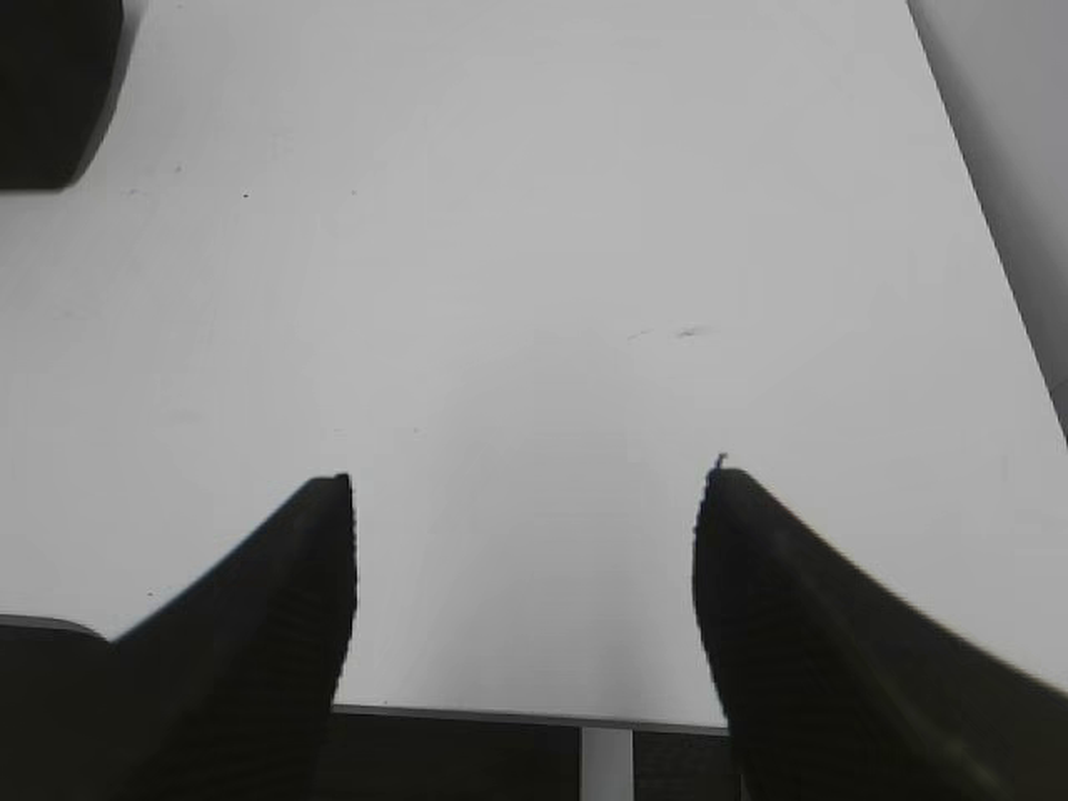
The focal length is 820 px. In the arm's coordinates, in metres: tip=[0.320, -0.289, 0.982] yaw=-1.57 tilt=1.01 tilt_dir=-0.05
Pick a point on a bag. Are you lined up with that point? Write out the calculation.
Bag: pixel (52, 82)
Going straight down, the gripper lands at: (483, 742)
Gap right in the image ≈ -0.209 m
Gap up in the image ≈ 0.288 m
Image right, in the arm's axes = (cos(yaw), sin(yaw)) = (cos(-1.57), sin(-1.57)) = (0.001, -1.000)
Image up, in the arm's axes = (-sin(yaw), cos(yaw)) = (1.000, 0.001)
Move = gap right × image right + gap up × image up = -0.209 × (0.001, -1.000) + 0.288 × (1.000, 0.001) = (0.288, 0.209) m
New position = tip + move = (0.320, -0.289) + (0.288, 0.209) = (0.608, -0.080) m
Distance to move = √(0.288² + 0.209²) = 0.356 m
Lined up (within 0.02 m)? 0.356 ≥ 0.02, so no
